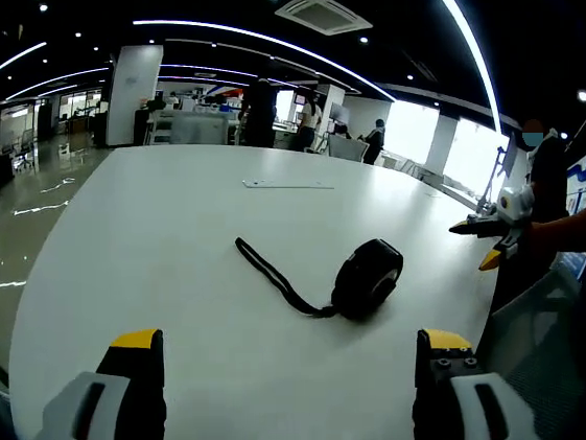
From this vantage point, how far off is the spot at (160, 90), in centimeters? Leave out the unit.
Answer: 457.3
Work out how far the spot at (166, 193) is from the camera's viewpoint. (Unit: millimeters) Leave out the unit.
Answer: 423
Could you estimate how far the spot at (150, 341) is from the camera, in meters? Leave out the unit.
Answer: 0.075
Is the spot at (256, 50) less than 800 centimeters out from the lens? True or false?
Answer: True
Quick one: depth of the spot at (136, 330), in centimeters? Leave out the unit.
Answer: 15.1
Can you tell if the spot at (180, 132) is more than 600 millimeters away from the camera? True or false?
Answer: True
